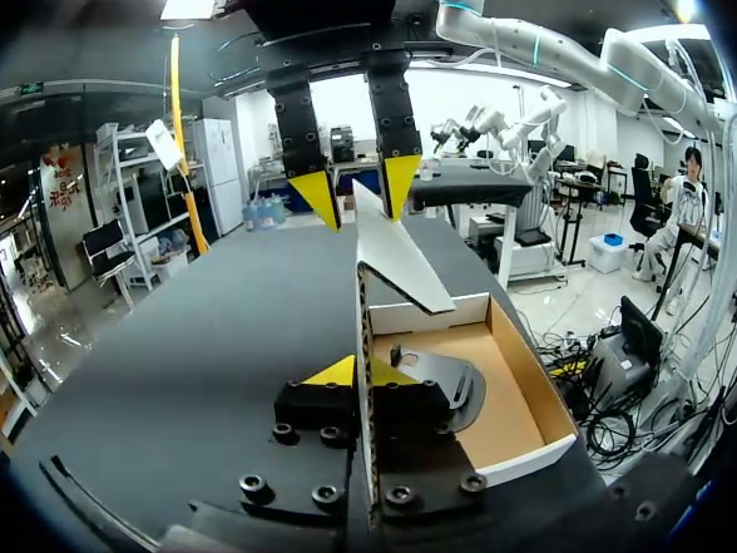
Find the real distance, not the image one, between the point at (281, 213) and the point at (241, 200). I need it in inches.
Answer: About 39.2 inches, straight-line.
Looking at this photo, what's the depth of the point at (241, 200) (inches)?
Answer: It's roughly 162.0 inches from the lens.
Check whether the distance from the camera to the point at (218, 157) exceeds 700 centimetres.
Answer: No
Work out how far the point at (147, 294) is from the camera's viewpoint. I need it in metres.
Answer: Depth: 2.179 metres.
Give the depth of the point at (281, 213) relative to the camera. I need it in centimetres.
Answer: Approximately 384.0 centimetres.
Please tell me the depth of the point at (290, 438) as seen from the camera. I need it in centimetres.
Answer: I'd estimate 6.3 centimetres.
